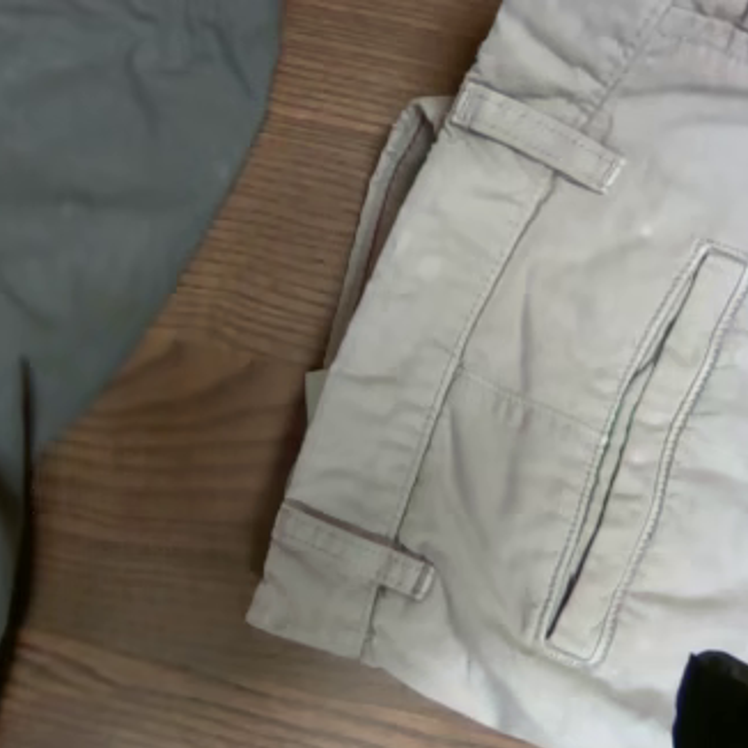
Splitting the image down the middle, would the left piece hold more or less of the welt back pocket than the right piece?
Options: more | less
less
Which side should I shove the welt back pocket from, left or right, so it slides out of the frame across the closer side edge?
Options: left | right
left
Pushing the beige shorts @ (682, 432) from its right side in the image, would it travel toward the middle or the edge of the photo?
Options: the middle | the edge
the middle
